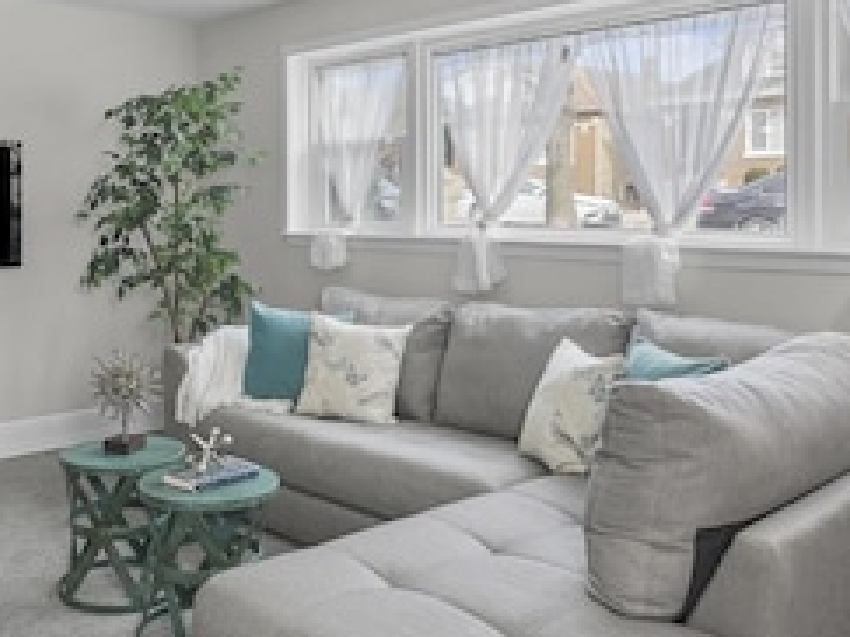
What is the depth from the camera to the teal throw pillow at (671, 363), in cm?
316.4
